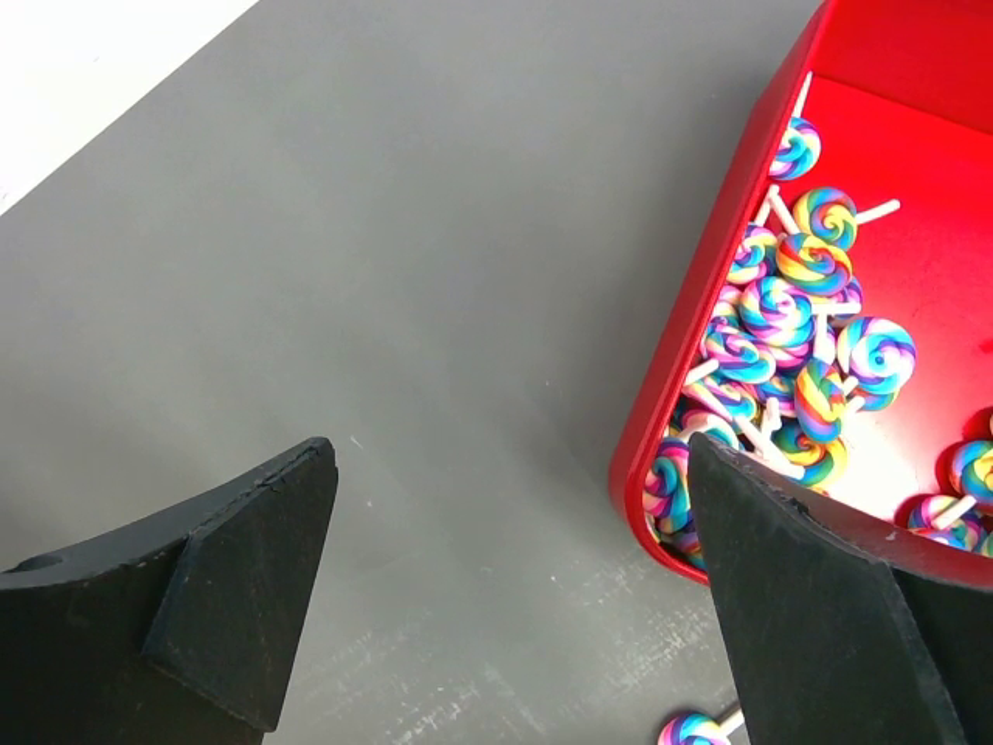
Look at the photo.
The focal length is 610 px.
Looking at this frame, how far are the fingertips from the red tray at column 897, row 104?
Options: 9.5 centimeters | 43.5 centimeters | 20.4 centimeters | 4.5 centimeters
20.4 centimeters
